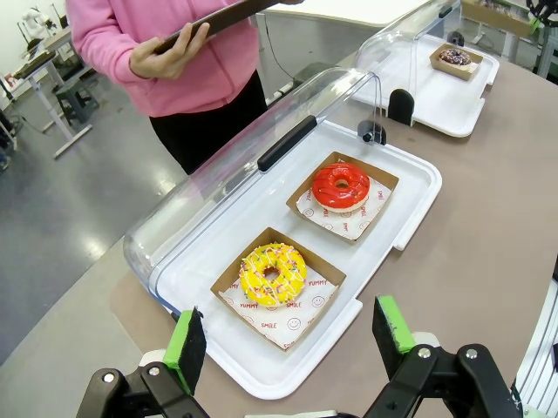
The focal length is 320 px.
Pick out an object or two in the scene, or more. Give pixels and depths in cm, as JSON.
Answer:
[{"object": "yellow donut", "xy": [273, 273], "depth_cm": 43.6}, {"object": "red donut", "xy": [342, 186], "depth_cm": 50.2}]

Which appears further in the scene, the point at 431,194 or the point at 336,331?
the point at 431,194

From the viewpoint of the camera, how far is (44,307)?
1535 millimetres

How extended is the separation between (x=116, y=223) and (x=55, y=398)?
45.36 inches

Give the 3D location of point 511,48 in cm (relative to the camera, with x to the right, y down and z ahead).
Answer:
(167.1, -119.0, 159.5)

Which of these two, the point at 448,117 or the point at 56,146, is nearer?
the point at 448,117

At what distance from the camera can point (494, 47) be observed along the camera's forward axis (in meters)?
2.440

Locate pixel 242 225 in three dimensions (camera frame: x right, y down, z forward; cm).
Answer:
(-5.9, 1.9, 51.9)

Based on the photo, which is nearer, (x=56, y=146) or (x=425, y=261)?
(x=425, y=261)

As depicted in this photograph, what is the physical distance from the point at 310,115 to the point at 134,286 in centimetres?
40.0

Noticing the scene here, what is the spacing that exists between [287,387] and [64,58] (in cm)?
576.5

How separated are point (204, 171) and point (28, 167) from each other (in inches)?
133.81

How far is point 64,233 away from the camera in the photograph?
73.76 inches

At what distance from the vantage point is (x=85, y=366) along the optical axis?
4.130 feet

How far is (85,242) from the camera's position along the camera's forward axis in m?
1.789

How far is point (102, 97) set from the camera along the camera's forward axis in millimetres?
3025

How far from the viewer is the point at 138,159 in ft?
7.139

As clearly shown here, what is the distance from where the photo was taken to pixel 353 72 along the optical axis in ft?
1.380
